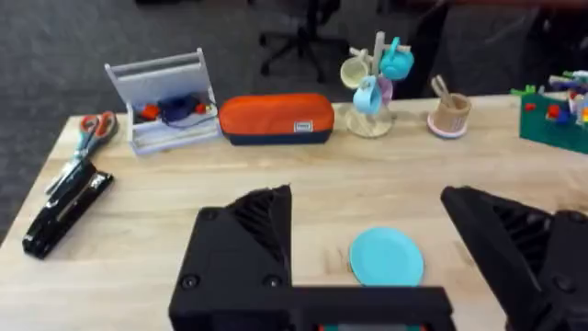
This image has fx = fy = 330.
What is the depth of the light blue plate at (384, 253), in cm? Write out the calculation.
Actual size ≈ 11.4 cm
Opposite edges: (349, 256), (421, 256)
Apparent size = 421 - 349 = 72 px
Depth = focal length · actual size / apparent size = 330 · 11.4 / 72 = 52.2 cm
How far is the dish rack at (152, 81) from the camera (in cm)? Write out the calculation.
Actual size ≈ 18.4 cm
Opposite edges: (126, 108), (211, 90)
Apparent size = √((211 - 126)² + (108 - 90)²) = 87 px
Depth = focal length · actual size / apparent size = 330 · 18.4 / 87 = 69.8 cm
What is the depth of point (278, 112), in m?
0.66
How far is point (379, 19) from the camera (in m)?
2.72
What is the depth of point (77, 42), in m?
2.72
